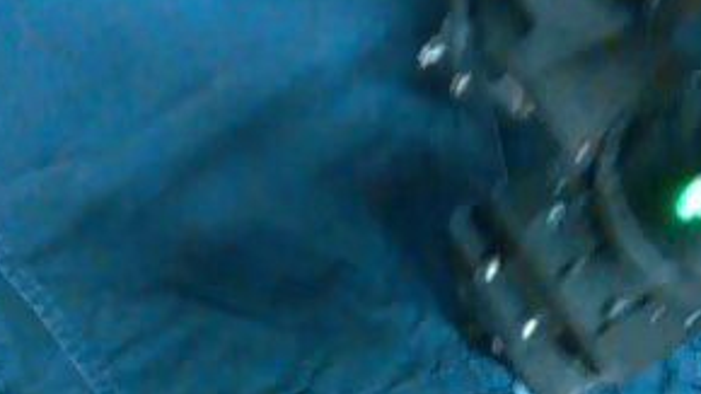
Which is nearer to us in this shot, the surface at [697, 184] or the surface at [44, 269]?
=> the surface at [697, 184]
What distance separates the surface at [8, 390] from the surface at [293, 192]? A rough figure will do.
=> approximately 6 inches
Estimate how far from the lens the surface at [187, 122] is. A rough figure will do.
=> approximately 15 inches
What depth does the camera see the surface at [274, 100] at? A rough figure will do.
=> approximately 15 inches
